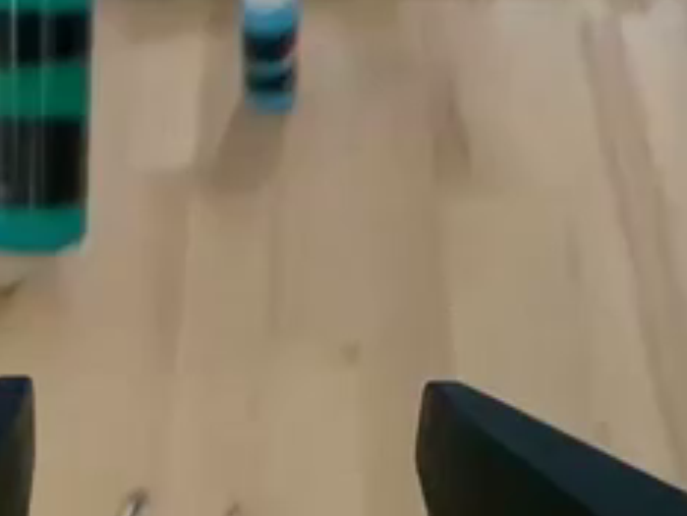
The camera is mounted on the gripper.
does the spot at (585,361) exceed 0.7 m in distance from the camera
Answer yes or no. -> no
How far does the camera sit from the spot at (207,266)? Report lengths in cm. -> 52.6
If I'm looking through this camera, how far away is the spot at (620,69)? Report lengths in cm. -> 62.4
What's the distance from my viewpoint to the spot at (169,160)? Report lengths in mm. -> 567
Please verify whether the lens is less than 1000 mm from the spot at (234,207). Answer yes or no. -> yes
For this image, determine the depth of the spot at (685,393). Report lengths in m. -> 0.505
